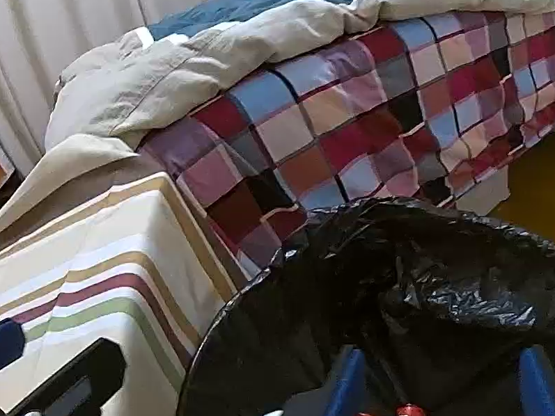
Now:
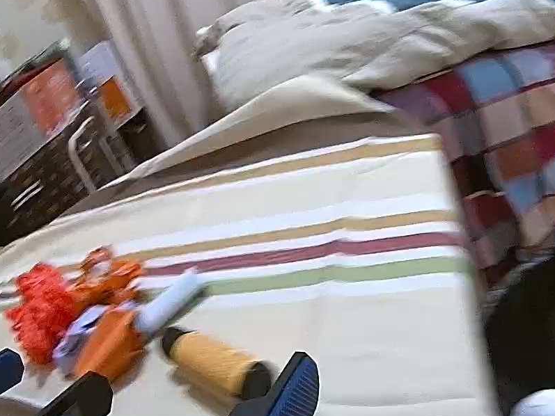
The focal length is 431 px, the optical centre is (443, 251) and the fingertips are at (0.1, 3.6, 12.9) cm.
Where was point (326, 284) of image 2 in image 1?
[46, 335]
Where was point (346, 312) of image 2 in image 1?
[51, 359]
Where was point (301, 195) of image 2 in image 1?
[57, 253]
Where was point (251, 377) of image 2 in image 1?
out of view
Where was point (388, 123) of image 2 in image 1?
[132, 168]
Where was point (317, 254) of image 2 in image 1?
[49, 308]
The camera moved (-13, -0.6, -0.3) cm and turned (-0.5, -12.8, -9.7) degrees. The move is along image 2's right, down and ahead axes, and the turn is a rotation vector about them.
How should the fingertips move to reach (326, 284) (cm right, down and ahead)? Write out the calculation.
Match in image 1: (46, 335)
Lens distortion: too large to triangulate
Estimated depth ~ 21.3 cm
Right of the camera ~ -6.0 cm
Down from the camera ~ 1.7 cm
Offset = (right, down, depth) - fingertips = (-6.0, 1.7, 21.3) - (0.1, 3.6, 12.9) = (-6.1, -1.9, 8.4) cm
Between the fingers? no
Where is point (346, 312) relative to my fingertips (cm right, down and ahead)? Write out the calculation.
Match in image 1: (51, 359)
Lens distortion: too large to triangulate
Estimated depth ~ 19.7 cm
Right of the camera ~ -4.6 cm
Down from the camera ~ 2.9 cm
Offset = (right, down, depth) - fingertips = (-4.6, 2.9, 19.7) - (0.1, 3.6, 12.9) = (-4.7, -0.7, 6.8) cm
Between the fingers? no
